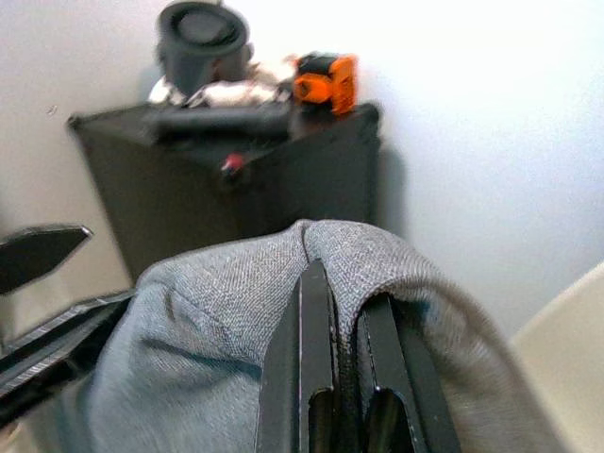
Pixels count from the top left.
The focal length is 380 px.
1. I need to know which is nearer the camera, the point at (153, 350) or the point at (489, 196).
The point at (153, 350)
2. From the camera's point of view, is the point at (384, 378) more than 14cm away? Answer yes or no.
No
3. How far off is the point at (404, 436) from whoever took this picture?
6.3cm
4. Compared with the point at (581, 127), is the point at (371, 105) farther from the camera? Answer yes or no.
Yes
